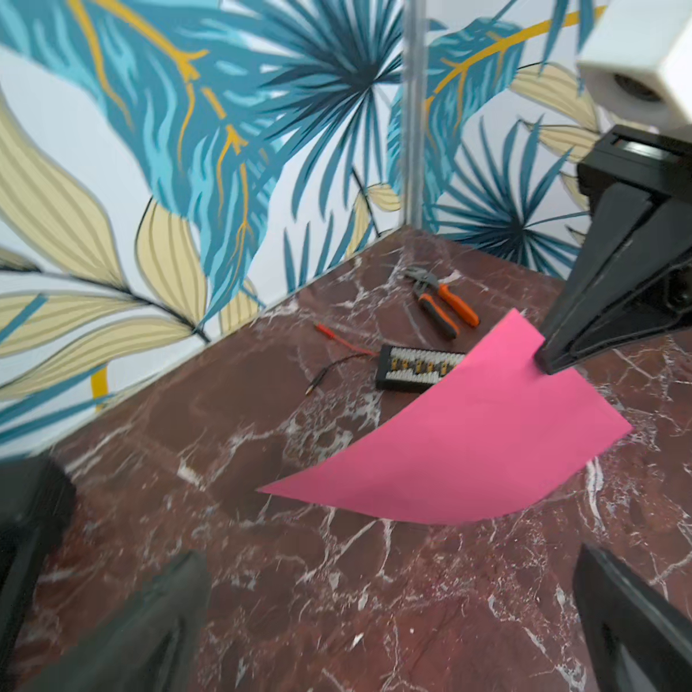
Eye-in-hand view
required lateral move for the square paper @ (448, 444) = right
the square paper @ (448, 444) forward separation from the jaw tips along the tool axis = 0.103 metres
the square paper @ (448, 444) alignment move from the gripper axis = right by 0.032 metres, then down by 0.052 metres
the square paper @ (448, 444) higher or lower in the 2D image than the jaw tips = higher
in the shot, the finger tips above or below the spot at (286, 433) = below
